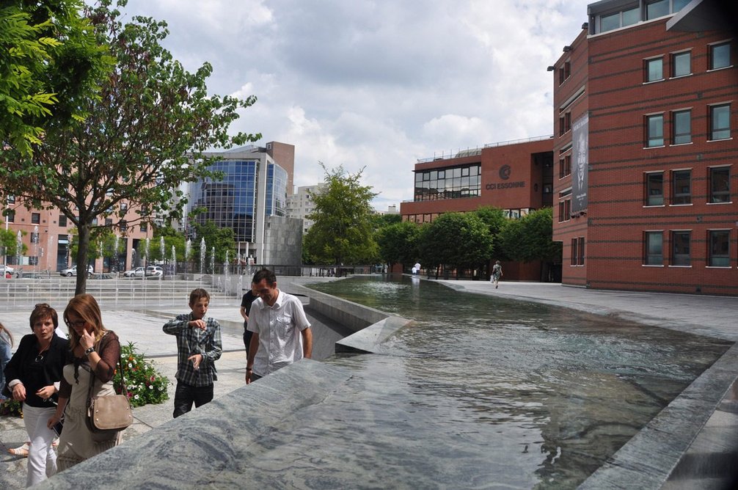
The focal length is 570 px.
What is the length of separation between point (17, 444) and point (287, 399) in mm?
3075

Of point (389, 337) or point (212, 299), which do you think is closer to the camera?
point (389, 337)

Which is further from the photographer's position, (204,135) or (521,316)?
(521,316)

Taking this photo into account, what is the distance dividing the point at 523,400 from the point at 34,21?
6007 millimetres

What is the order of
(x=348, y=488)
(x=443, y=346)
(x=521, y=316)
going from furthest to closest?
1. (x=521, y=316)
2. (x=443, y=346)
3. (x=348, y=488)

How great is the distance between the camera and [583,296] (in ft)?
77.5

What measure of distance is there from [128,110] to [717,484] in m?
8.99

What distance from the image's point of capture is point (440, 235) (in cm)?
6019

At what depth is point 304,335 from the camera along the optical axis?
548 cm

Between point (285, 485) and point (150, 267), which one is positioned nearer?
point (285, 485)

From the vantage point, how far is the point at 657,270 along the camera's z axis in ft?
95.0

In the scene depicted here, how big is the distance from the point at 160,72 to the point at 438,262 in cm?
5266

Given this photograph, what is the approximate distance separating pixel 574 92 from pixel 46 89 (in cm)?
3430

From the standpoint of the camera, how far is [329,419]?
422 cm

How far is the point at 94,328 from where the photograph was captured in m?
3.99

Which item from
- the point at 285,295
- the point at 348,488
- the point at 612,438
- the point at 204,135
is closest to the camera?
the point at 348,488

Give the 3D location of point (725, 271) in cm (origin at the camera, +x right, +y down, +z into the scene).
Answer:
(1669, 125, 2648)

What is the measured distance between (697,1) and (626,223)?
2657 cm

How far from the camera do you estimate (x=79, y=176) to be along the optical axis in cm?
902

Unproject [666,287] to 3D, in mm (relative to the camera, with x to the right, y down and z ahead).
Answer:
(14976, 2161, 28516)

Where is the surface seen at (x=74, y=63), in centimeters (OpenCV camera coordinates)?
(-315, -194, 605)

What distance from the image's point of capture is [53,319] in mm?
4594

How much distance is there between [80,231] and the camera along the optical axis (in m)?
9.06
